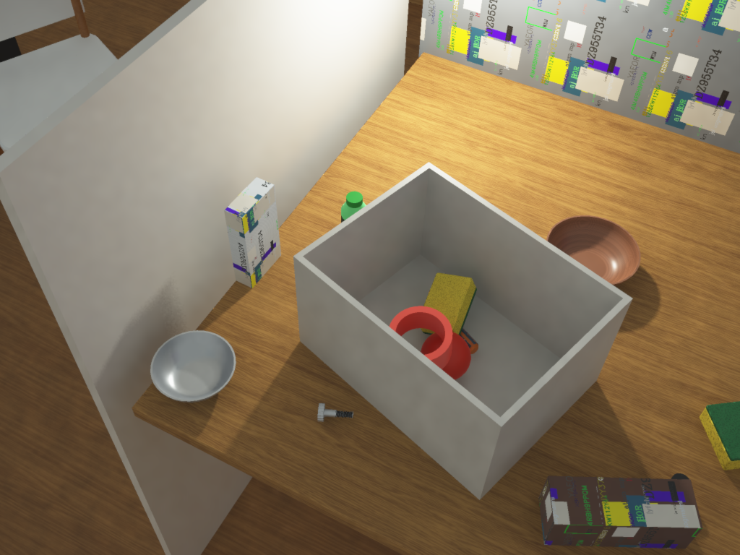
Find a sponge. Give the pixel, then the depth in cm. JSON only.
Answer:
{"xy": [451, 299], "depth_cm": 135.3}

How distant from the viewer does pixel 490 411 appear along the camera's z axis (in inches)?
41.11

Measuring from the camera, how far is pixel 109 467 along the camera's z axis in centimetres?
213.4

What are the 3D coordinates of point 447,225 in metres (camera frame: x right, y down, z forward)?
(0.133, -0.090, 1.387)

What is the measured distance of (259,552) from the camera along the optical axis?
199.9cm

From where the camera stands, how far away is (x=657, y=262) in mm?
1506

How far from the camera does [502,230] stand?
50.58 inches

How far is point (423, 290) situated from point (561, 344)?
0.26 metres

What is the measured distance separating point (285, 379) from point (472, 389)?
308 mm

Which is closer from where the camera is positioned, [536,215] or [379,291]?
[379,291]

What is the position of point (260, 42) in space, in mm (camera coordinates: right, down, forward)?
(-180, -388, 1332)

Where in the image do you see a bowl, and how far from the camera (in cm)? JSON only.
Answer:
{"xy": [193, 366], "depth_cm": 133.4}

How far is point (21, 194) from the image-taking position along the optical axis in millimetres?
964

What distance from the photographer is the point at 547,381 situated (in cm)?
107.5

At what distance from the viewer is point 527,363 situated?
4.437ft

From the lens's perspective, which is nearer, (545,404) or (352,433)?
(545,404)

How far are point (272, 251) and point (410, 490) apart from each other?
502 millimetres

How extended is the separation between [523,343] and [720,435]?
1.100 feet

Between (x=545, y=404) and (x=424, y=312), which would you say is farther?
(x=424, y=312)
